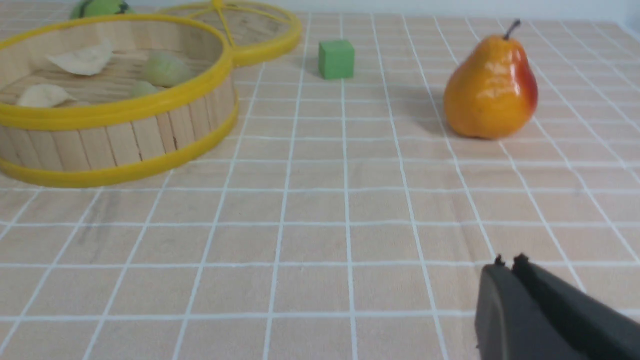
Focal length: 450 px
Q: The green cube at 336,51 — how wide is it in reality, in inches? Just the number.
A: 1.6
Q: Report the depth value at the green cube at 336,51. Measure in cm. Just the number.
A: 51.1
